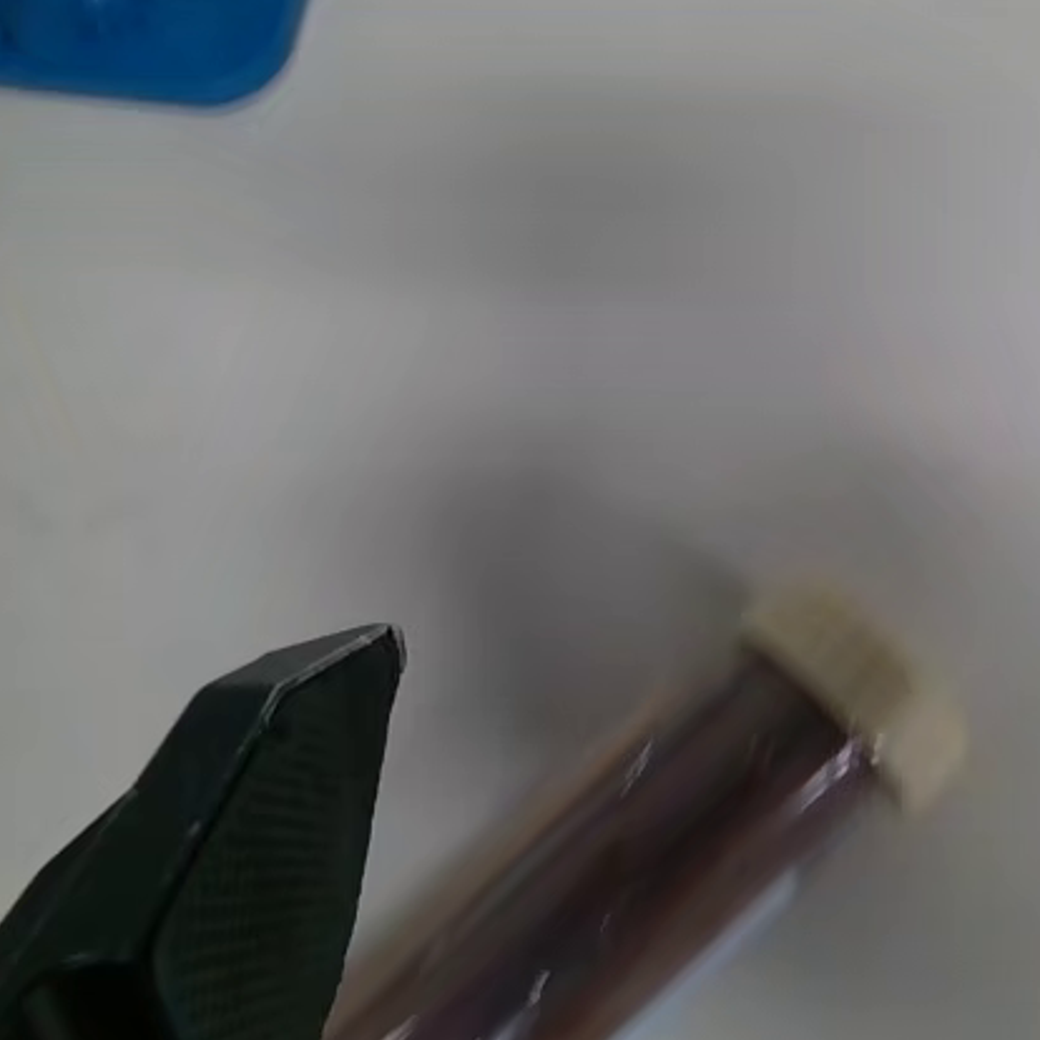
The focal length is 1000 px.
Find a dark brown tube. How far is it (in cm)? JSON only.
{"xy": [619, 880], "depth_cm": 12.3}
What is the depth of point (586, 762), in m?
0.14
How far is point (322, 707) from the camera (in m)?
0.08
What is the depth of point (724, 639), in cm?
14.7
